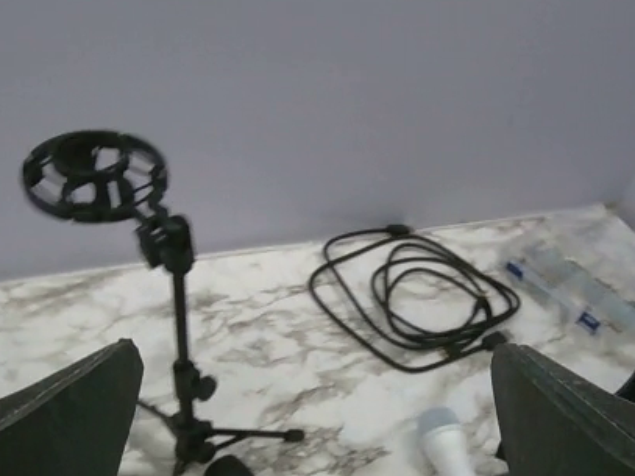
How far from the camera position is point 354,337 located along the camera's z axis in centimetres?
73.2

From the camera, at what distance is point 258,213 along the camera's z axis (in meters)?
0.806

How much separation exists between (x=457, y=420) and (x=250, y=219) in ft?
1.203

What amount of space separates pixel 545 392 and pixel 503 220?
2.896ft

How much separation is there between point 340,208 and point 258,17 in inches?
11.43

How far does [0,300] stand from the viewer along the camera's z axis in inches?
28.20

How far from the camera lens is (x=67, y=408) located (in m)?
0.110

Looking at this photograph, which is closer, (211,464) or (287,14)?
(211,464)

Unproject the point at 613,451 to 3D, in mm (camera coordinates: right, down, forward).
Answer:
(41, 30, 80)

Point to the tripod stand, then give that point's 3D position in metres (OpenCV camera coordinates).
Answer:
[180,356], at (-0.105, 0.091, 0.468)

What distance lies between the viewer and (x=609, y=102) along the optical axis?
87.5 centimetres

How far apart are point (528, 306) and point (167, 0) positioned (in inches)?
22.41

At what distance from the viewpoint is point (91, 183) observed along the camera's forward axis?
410 mm

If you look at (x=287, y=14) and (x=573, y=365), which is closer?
(x=287, y=14)

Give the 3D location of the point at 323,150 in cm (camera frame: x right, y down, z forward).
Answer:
(0.9, -10.8, 77.2)

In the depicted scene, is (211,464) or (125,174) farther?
(211,464)

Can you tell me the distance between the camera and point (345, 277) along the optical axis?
31.84 inches

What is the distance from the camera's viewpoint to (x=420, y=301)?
2.600ft
